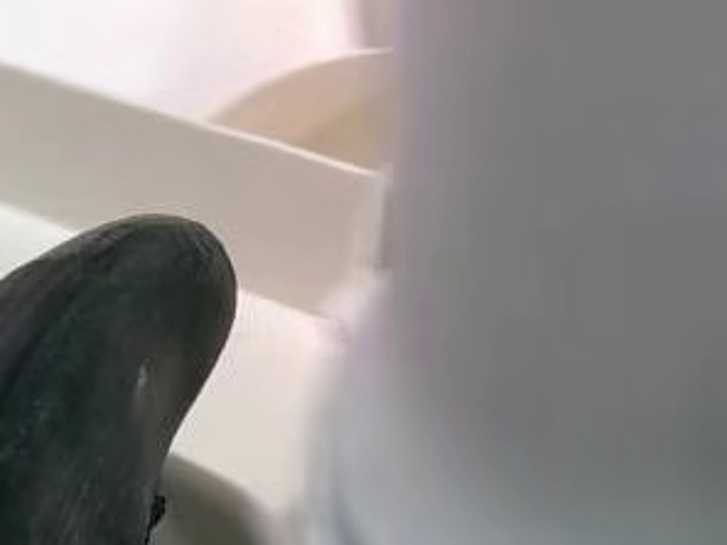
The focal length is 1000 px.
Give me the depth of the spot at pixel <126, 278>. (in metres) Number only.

0.080

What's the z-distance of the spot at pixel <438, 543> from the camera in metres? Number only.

0.074

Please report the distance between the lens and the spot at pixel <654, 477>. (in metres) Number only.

0.067

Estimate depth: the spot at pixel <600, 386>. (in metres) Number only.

0.064

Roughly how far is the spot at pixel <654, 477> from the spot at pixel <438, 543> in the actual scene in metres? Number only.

0.017

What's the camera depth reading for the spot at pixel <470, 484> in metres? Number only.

0.072

